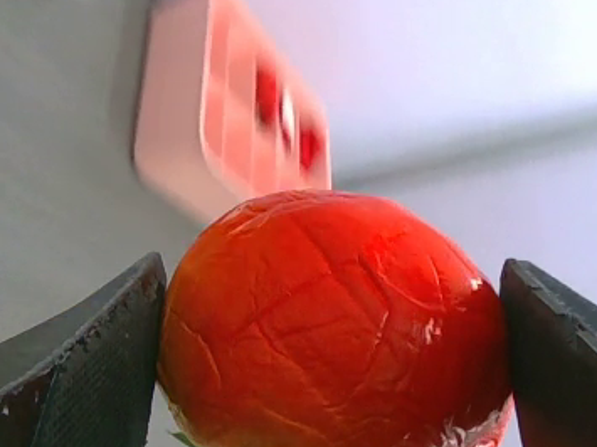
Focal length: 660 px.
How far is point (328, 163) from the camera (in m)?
0.893
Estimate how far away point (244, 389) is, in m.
0.118
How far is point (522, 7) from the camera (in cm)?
75.7
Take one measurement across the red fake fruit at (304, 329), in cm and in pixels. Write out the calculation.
Actual size ≈ 7.3 cm
Edges: (179, 267), (505, 430)
Size in the image = √((505 - 179)² + (430 - 267)²) = 364 px
